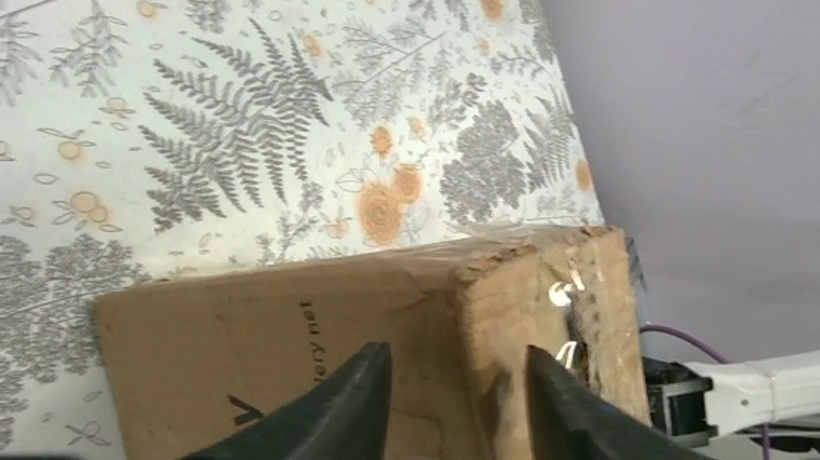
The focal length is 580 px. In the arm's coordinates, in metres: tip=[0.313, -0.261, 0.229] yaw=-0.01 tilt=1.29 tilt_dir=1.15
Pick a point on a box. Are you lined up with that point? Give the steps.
Box: at (205, 352)
Going straight down, the gripper lands at: (431, 359)
Offset right in the picture ≈ -0.003 m
Offset up in the picture ≈ 0.006 m
Picture right, in the arm's axes = (cos(yaw), sin(yaw)) = (cos(-0.01), sin(-0.01)) = (1.000, -0.010)
Picture up, in the arm's axes = (-sin(yaw), cos(yaw)) = (0.010, 1.000)
Move = offset right × picture right + offset up × picture up = -0.003 × (1.000, -0.010) + 0.006 × (0.010, 1.000) = (-0.003, 0.006) m
Target = tip + move = (0.313, -0.261) + (-0.003, 0.006) = (0.310, -0.255) m
Length of the move = √((-0.003)² + 0.006²) = 0.007 m
Lined up (within 0.02 m)? 0.007 < 0.02, so yes
